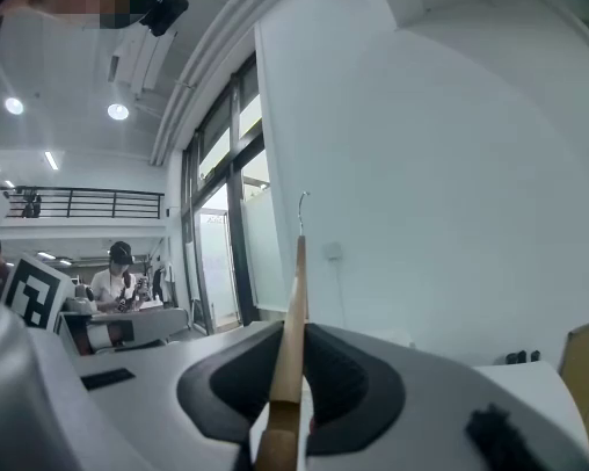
The distance separating the surface at [184, 269] and the surface at [445, 161] is roughly 188in.
Relative to the camera, the surface at [314, 261] sits at a depth of 39in.
Relative to the camera, the surface at [245, 289] sits at a depth of 81in.
Given the surface at [405, 135] and the surface at [445, 161], the farther one from the lens is the surface at [405, 135].
The range from the camera to the surface at [153, 226] is 165in.
Seen from the camera, the surface at [184, 269] lies at a depth of 150in.
